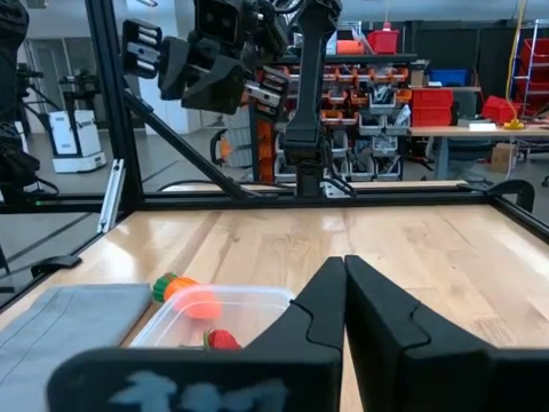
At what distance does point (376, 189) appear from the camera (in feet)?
2.434

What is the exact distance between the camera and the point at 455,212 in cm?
63.7

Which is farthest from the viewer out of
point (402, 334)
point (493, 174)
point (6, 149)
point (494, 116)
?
point (493, 174)

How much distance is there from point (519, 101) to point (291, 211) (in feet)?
10.991

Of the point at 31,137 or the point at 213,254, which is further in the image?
the point at 31,137

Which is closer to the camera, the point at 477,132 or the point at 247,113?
the point at 477,132

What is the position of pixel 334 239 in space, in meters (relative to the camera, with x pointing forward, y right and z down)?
(0.570, 0.093, 0.052)

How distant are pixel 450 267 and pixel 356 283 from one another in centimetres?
43.7

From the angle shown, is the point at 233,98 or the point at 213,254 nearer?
the point at 233,98

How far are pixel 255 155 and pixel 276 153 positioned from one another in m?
0.192

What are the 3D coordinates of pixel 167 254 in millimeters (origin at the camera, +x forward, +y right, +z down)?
(556, -153, 71)

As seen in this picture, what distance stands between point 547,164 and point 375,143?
2.370 meters

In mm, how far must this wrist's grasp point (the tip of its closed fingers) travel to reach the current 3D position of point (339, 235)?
483

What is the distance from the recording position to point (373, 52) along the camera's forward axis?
1.904 meters

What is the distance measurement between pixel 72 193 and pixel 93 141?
10.858 ft

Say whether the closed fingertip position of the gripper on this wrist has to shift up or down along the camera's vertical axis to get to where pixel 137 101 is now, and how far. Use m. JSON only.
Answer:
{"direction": "up", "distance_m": 0.203}

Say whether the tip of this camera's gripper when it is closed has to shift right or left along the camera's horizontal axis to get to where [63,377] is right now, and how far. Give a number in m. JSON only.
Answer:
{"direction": "left", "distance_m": 0.040}

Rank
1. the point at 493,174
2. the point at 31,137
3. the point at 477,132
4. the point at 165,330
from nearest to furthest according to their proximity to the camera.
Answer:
the point at 165,330, the point at 477,132, the point at 493,174, the point at 31,137

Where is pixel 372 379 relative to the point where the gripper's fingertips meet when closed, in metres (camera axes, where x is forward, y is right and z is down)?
(-0.035, -0.001, 0.016)

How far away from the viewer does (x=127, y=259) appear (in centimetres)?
55.2

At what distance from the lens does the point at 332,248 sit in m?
0.540

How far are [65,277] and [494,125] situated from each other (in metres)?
2.172

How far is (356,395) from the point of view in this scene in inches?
11.42

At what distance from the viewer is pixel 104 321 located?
1.286 feet

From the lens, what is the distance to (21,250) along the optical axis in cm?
251.3

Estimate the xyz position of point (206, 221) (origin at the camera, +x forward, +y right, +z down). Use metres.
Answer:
(0.680, -0.120, 0.028)

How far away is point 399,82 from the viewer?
1.900 m
